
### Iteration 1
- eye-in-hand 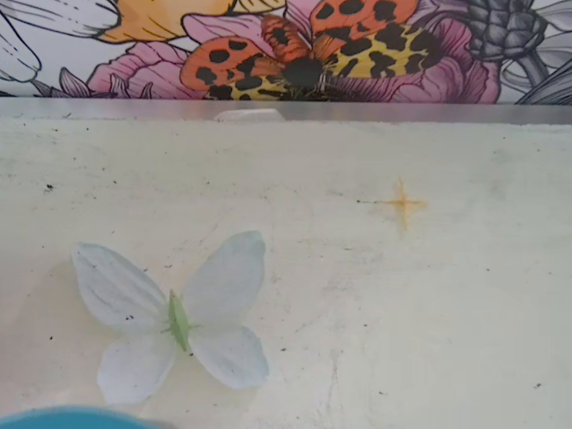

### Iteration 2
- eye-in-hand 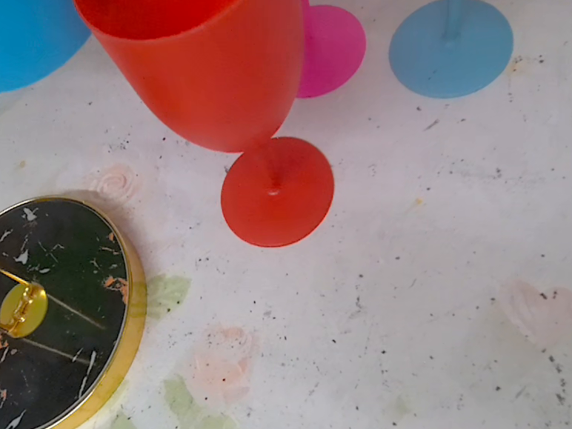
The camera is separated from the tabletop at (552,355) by twenty-six centimetres.
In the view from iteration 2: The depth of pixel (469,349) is twenty-seven centimetres.
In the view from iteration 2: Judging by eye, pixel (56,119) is forty centimetres from the camera.
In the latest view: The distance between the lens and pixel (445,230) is thirty centimetres.
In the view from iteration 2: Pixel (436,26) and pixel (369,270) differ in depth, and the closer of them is pixel (369,270).
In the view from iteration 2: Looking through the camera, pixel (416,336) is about twenty-seven centimetres away.
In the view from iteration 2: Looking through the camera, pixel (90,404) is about twenty-eight centimetres away.
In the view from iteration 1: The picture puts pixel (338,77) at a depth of thirty-three centimetres.
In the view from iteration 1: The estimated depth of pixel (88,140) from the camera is twenty-nine centimetres.
